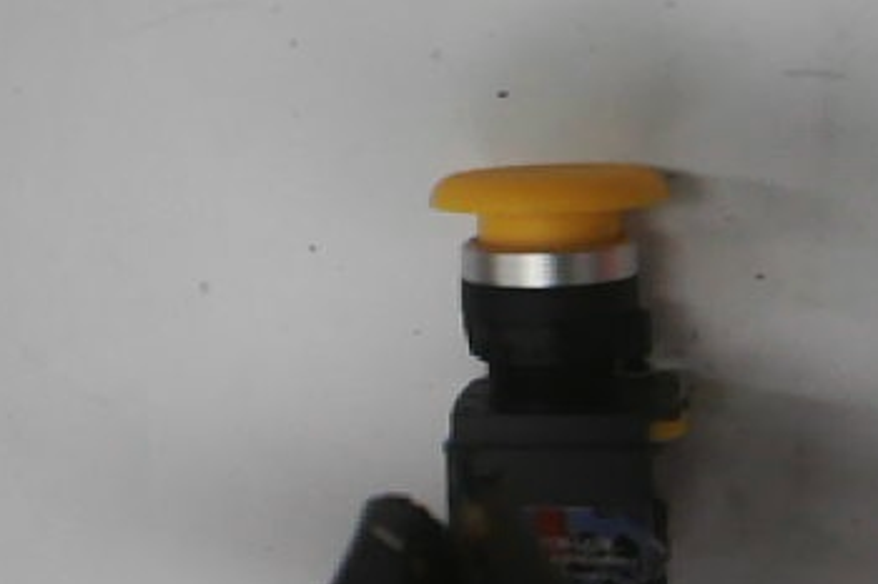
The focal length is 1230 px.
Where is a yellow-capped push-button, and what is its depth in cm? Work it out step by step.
Position in the image: (538, 209)
Opposite edges: (455, 212), (661, 202)
Apparent span = √((661 − 455)² + (212 − 202)²) = 206 px
Real span ≈ 3.3 cm
Depth = focal length × real span / apparent span = 1230 × 3.3 / 206 = 19.7 cm
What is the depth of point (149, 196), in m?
0.23
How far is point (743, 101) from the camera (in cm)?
21.4
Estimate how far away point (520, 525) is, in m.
0.10
